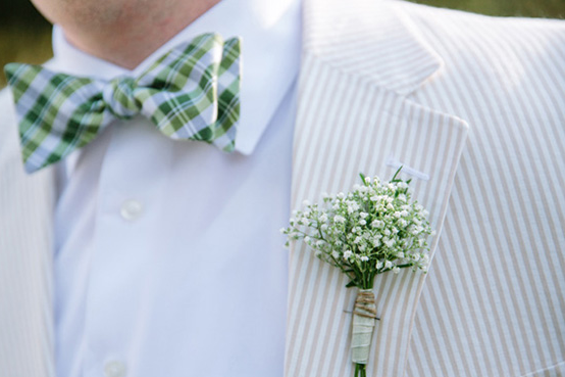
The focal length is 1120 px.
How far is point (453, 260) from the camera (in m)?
0.512
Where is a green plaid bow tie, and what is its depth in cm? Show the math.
Pixel: (153, 95)
Endpoints: (18, 115), (239, 83)
Apparent span = sqrt((239 - 18)^2 + (115 - 83)^2) = 223 px
True span: about 11.6 cm
Distance from the camera = focal length * true span / apparent span = 1120 * 11.6 / 223 = 58.3 cm
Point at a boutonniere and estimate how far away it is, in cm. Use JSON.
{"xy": [365, 243], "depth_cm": 49.5}
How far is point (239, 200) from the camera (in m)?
0.560
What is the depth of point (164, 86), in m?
0.583
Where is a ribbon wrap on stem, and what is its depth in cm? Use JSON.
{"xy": [362, 330], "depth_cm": 50.1}
